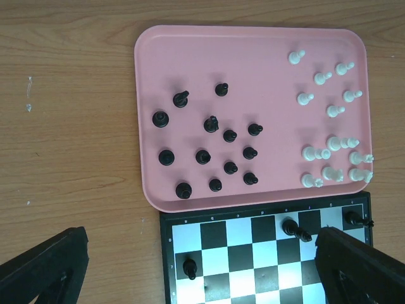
Which is more close to camera, pixel (64, 25) or pixel (367, 185)?
A. pixel (64, 25)
B. pixel (367, 185)
-> A
the depth at pixel (252, 108)?
A. 62.2cm
B. 31.7cm
C. 16.2cm
D. 8.2cm
-> B
Find the distance between the tray at (266, 64) and the camera.
A. 67.6cm
B. 32.1cm
C. 7.2cm
D. 15.2cm
-> B
Now find how far the tray at (266, 64) is from pixel (155, 50).
A. 14.2cm
B. 28.0cm
-> A
